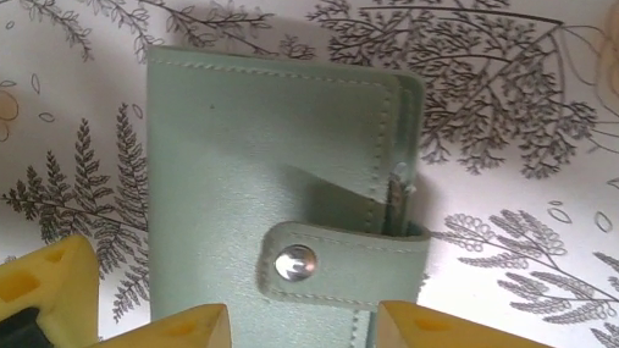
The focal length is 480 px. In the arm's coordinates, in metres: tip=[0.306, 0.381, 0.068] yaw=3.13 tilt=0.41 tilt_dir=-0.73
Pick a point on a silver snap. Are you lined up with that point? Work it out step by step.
Silver snap: pixel (294, 264)
Spot straight below the gripper: (336, 266)
Gap right in the image ≈ -0.010 m
Gap up in the image ≈ 0.001 m
Image right, in the arm's axes = (cos(yaw), sin(yaw)) = (cos(3.13), sin(3.13)) = (-1.000, 0.012)
Image up, in the arm's axes = (-sin(yaw), cos(yaw)) = (-0.012, -1.000)
Move = gap right · image right + gap up · image up = -0.010 · (-1.000, 0.012) + 0.001 · (-0.012, -1.000) = (0.010, -0.001) m
Goal = tip + move = (0.306, 0.381) + (0.010, -0.001) = (0.316, 0.380) m
Length of the move = √(0.010² + (-0.001)²) = 0.010 m
Lined up (within 0.02 m)? 0.010 < 0.02, so yes
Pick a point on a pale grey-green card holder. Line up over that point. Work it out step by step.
Pale grey-green card holder: pixel (258, 191)
Spot straight below the gripper: (336, 266)
Gap right in the image ≈ -0.023 m
Gap up in the image ≈ 0.016 m
Image right, in the arm's axes = (cos(yaw), sin(yaw)) = (cos(3.13), sin(3.13)) = (-1.000, 0.012)
Image up, in the arm's axes = (-sin(yaw), cos(yaw)) = (-0.012, -1.000)
Move = gap right · image right + gap up · image up = -0.023 · (-1.000, 0.012) + 0.016 · (-0.012, -1.000) = (0.023, -0.016) m
Goal = tip + move = (0.306, 0.381) + (0.023, -0.016) = (0.329, 0.365) m
Length of the move = √(0.023² + (-0.016)²) = 0.028 m
Lined up already (within 0.02 m)? 0.028 ≥ 0.02, so no
